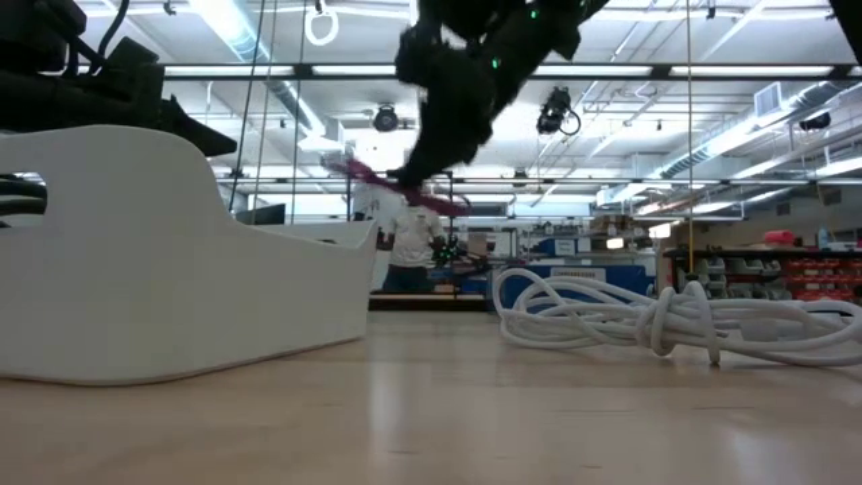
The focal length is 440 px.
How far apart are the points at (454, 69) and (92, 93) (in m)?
0.35
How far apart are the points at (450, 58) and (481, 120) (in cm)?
5.0
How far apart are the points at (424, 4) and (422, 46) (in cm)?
8.5
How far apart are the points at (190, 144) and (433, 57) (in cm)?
29.0
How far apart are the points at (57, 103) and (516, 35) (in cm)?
41.7
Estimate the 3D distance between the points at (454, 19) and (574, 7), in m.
0.11
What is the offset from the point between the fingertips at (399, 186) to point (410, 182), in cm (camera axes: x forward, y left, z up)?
-0.6, -1.0, 0.3
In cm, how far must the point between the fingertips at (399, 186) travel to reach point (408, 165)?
2.3
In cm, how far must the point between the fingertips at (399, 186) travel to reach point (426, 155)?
3.9
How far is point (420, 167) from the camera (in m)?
0.40
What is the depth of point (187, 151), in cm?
45.7
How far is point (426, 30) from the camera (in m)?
0.38
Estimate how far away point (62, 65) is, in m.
0.43
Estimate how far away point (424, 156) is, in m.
0.40
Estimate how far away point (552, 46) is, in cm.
41.2
